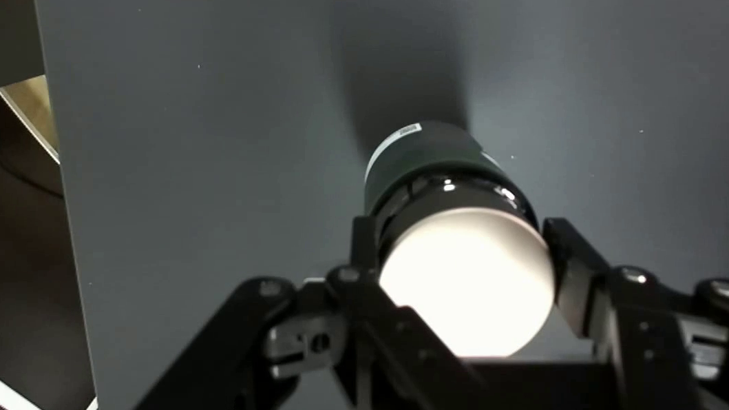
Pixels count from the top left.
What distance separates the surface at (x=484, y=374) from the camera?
3.6 inches.
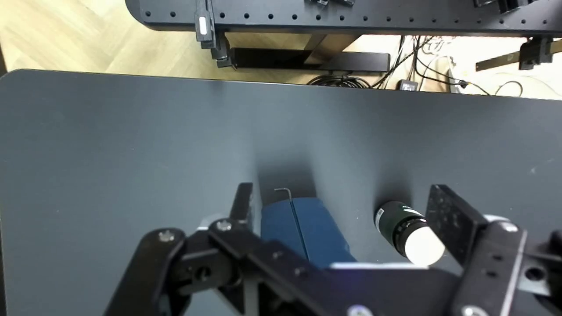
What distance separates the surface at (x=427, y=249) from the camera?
16.8 inches.
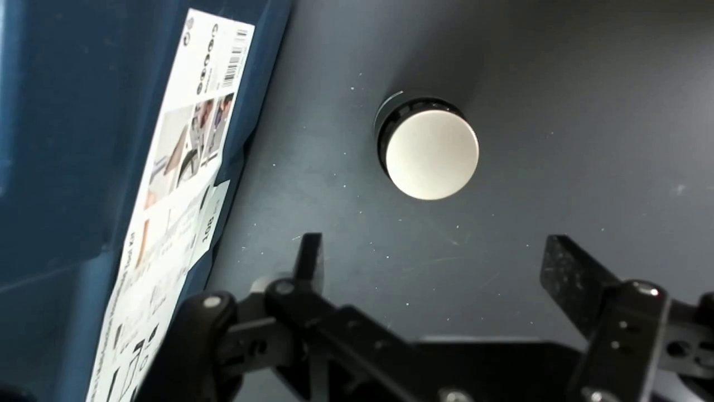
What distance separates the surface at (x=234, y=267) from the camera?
15.7 inches.
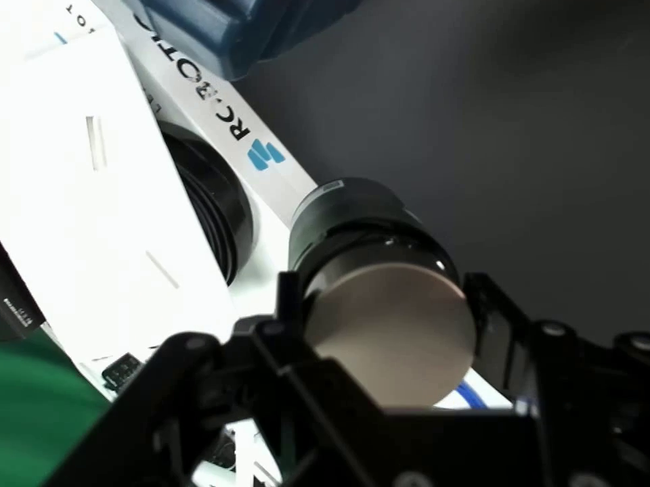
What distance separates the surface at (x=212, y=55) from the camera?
9.0 inches.
